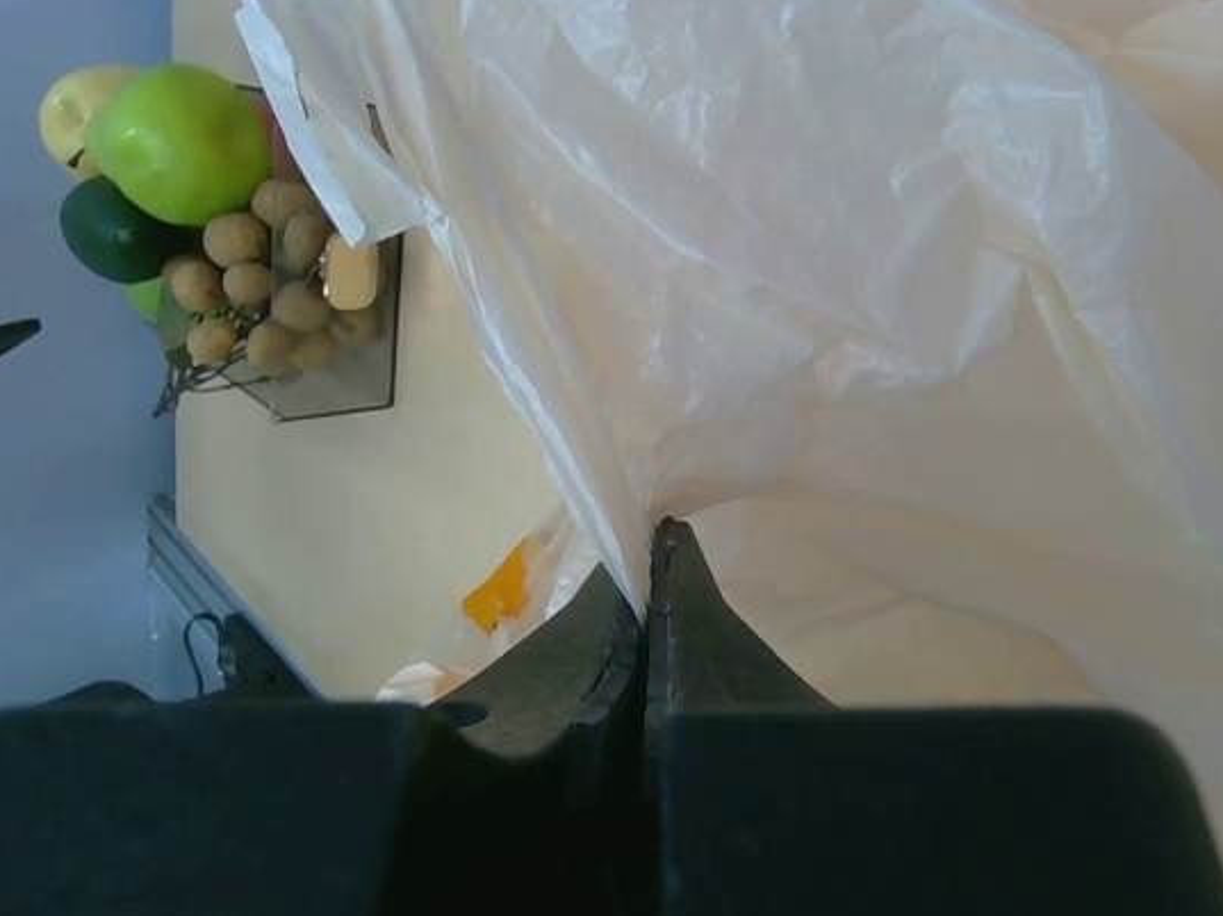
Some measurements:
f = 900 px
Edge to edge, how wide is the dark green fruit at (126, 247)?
roughly 6.2 cm

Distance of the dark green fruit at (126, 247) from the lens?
roughly 45.4 cm

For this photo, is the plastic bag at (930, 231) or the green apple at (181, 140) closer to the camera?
the plastic bag

